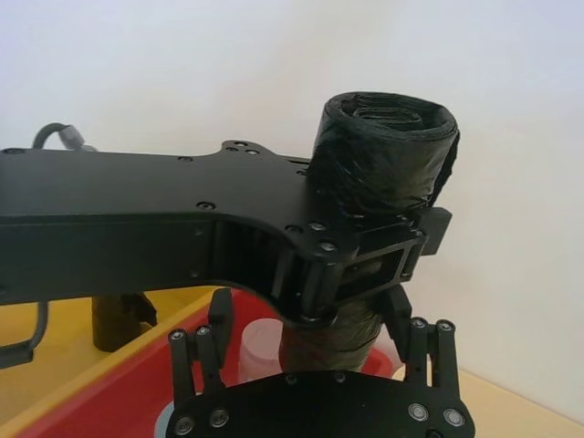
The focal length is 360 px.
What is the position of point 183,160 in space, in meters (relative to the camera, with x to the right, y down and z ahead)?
(-0.041, -0.022, 0.133)

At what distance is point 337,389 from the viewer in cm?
9.5

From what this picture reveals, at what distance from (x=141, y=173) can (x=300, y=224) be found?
5.8 cm

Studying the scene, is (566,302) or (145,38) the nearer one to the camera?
(566,302)

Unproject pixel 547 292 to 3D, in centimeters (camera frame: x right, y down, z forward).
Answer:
(19.4, 5.6, 27.1)

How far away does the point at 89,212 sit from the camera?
3.69 inches

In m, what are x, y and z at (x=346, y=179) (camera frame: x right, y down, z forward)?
(0.017, -0.013, 0.113)

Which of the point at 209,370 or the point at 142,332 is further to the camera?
the point at 142,332

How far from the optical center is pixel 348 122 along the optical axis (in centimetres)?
10.2

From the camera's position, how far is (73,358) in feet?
1.176

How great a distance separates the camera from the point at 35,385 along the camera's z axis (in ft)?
1.074

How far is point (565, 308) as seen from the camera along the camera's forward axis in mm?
269

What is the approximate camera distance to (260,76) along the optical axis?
0.338m

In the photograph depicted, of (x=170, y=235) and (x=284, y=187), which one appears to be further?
(x=284, y=187)

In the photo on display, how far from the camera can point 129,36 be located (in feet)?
1.327

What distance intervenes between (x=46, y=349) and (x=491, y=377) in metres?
0.433

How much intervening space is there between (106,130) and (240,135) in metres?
0.226

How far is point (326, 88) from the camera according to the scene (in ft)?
1.014

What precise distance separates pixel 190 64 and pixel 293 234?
33.4cm

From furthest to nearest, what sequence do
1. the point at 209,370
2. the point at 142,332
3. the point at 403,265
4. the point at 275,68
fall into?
the point at 142,332 > the point at 275,68 > the point at 403,265 > the point at 209,370

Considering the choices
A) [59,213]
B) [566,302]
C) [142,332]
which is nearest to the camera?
[59,213]

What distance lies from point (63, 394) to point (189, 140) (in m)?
0.271

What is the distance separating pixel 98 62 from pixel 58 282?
0.458 meters
